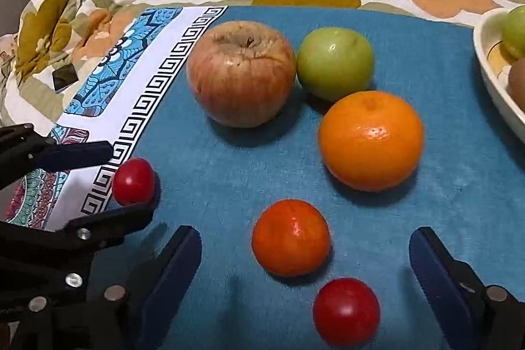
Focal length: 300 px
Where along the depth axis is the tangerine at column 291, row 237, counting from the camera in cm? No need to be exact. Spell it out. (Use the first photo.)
thirteen centimetres

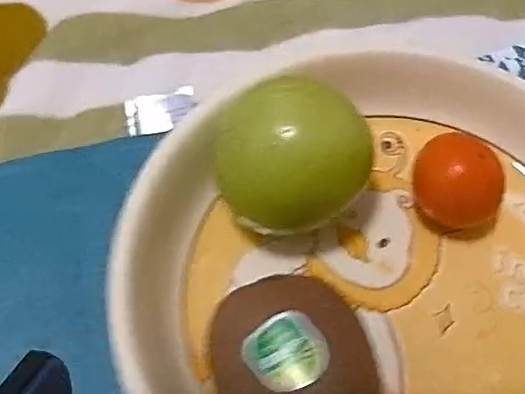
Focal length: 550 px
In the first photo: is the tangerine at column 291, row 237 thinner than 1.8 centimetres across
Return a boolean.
false

